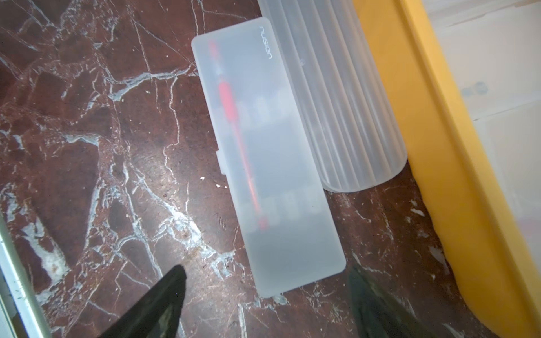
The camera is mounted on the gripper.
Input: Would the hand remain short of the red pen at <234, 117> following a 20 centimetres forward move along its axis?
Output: Nope
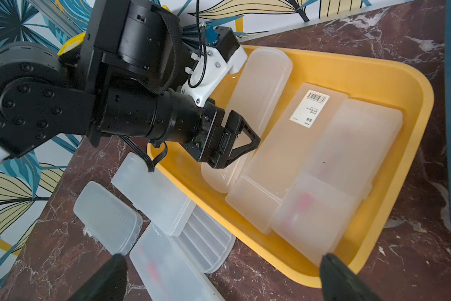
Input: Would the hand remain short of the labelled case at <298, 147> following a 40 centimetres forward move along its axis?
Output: Nope
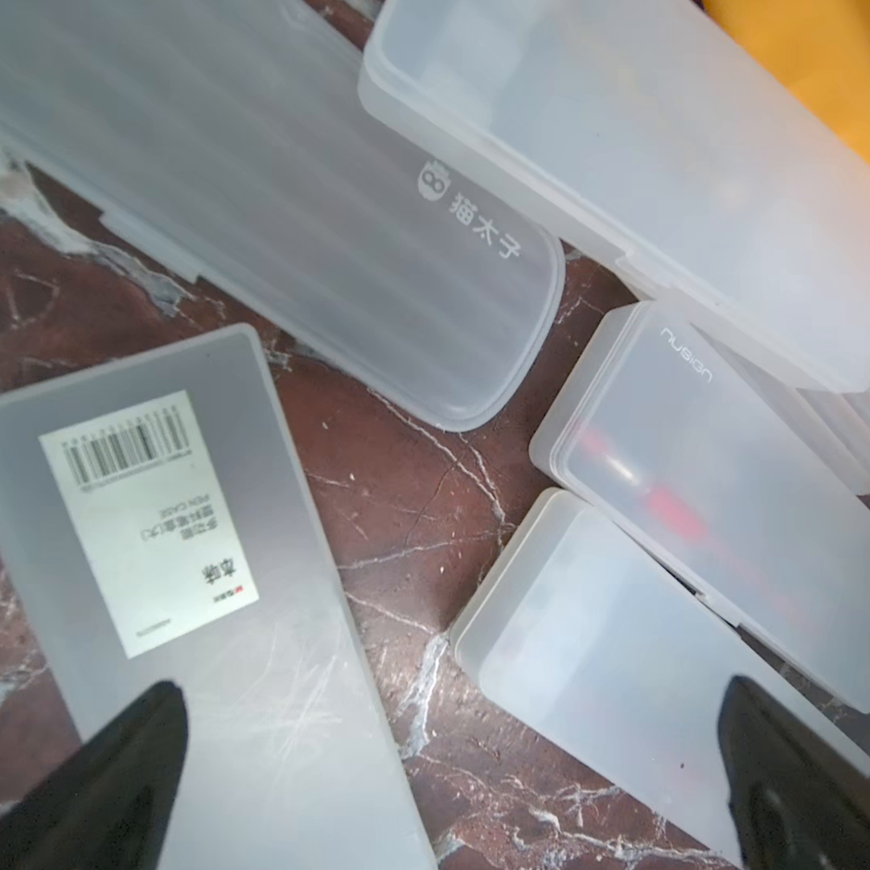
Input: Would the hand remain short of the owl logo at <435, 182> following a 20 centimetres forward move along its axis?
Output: Nope
